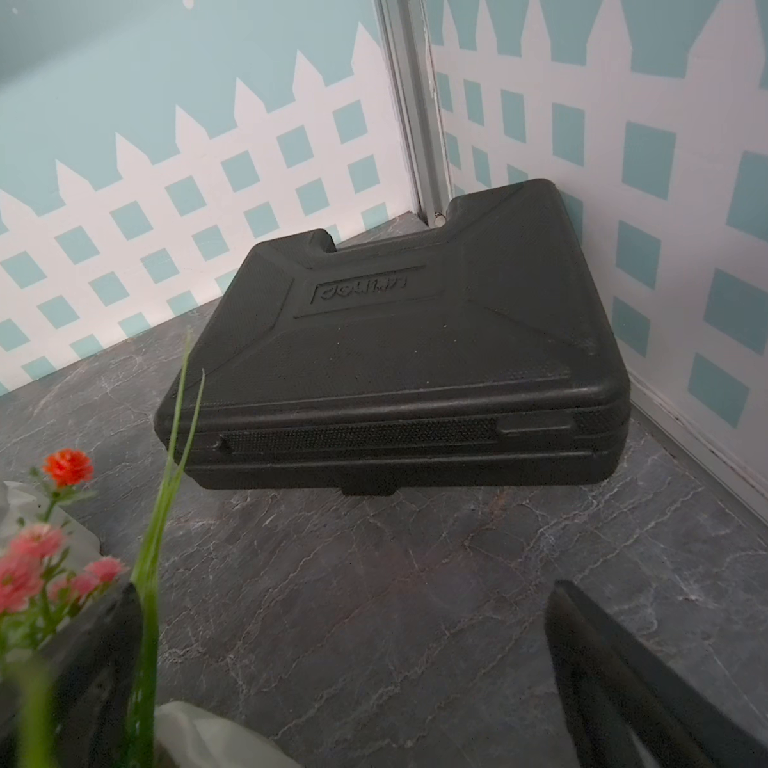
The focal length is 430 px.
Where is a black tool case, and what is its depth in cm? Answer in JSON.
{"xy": [406, 360], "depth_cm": 20.2}
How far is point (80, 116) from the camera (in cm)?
38.1
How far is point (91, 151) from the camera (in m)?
0.40
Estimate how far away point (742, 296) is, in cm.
18.9
